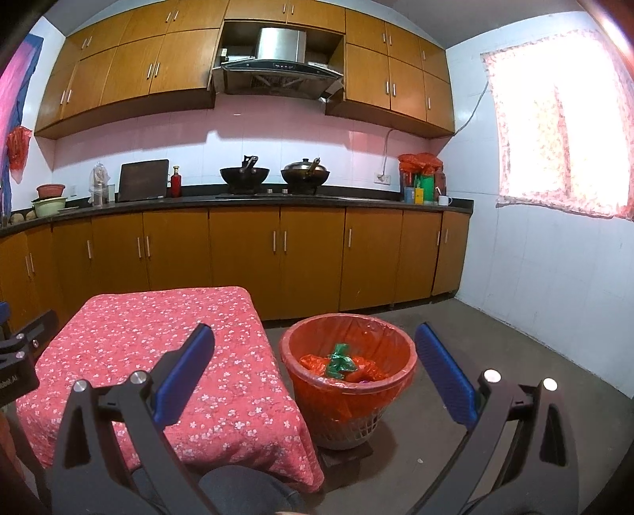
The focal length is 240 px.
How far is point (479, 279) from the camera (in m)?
1.634
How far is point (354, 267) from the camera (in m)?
1.472
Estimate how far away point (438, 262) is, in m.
1.679
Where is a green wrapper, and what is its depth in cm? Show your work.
Pixel: (339, 359)
Edge pixels: (325, 368), (350, 357)
Size in pixels = sqrt((350 - 325)^2 + (368 - 357)^2) = 27 px
True size ≈ 5.7 cm
Distance from the camera = focal length * true size / size in pixels = 240 * 5.7 / 27 = 50.7 cm
